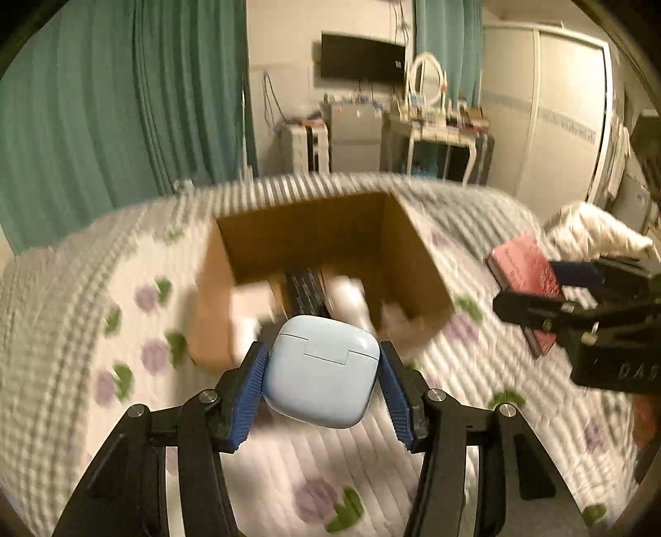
(1) Give a pixel on a red case, and its distance along the optical axis in centimetres. Return JSON.
Solution: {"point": [525, 273], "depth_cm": 11.6}
(2) Let me know the depth of the dressing table. Use centimetres. Return JSON.
Solution: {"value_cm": 162.7}
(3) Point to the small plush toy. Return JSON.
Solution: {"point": null}
(4) How far back is the point at (437, 107) relative to the pale blue earbud case seen at (322, 372), as seen by the camera (centimetres)? Return JSON.
Solution: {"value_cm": 165.2}
(5) Can you tell me whether the point at (212, 423) or the open cardboard box seen at (417, 264) is closer to the camera? Return JSON.
Solution: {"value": "point at (212, 423)"}
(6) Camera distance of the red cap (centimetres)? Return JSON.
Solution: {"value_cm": null}
